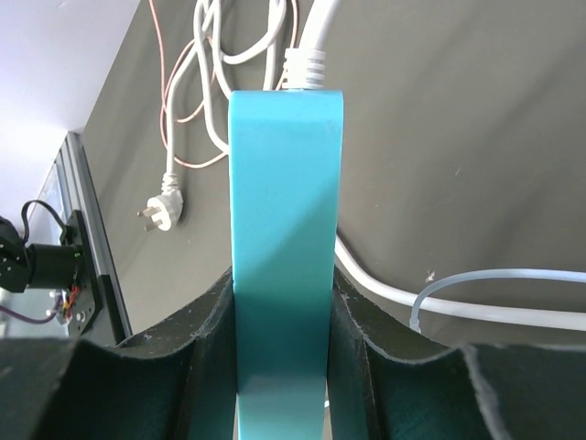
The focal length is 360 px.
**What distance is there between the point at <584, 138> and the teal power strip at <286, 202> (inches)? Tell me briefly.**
5.8 inches or so.

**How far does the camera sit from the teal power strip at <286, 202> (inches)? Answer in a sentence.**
The camera is 3.9 inches from the teal power strip at <286, 202>.

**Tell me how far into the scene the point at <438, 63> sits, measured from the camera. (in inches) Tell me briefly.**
Roughly 8.1 inches.

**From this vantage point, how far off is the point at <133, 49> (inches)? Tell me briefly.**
20.7 inches or so.

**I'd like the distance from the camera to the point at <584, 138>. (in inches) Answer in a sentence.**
I'd estimate 6.2 inches.

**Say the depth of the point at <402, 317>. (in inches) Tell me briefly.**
Roughly 7.9 inches.

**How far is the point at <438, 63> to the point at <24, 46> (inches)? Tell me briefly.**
About 25.7 inches.

